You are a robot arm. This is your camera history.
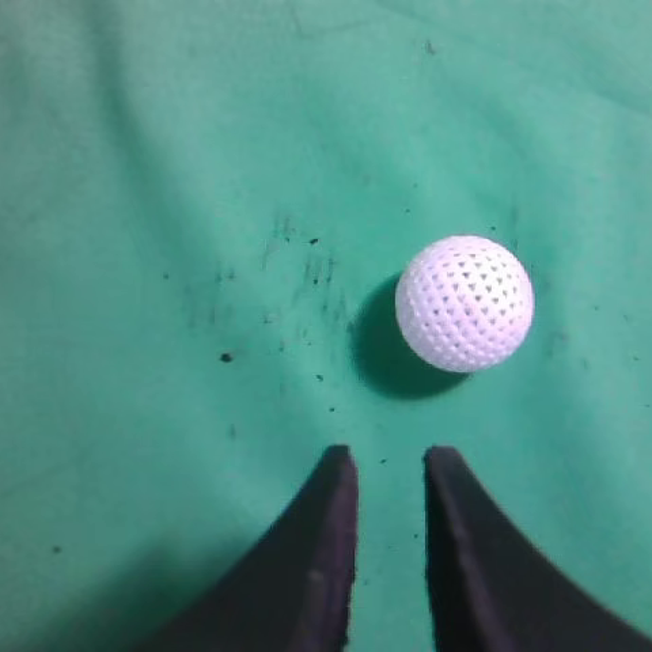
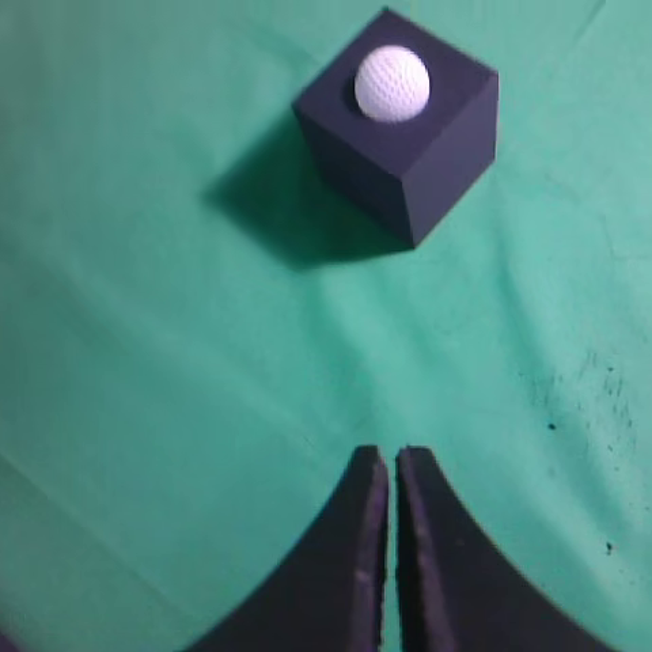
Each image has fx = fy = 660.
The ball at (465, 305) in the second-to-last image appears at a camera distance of 18.2 centimeters.
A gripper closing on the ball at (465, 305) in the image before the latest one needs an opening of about 4.0 centimeters.
